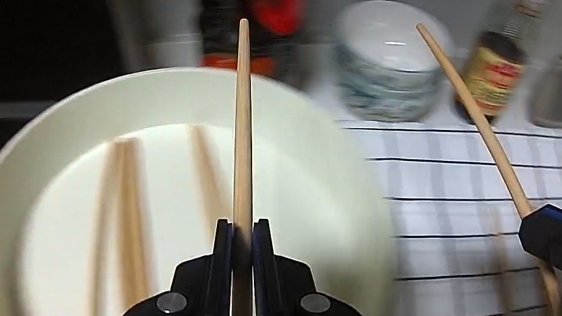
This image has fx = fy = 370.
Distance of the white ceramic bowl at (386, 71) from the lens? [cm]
The camera is separated from the white ceramic bowl at (386, 71) by 30.3 cm.
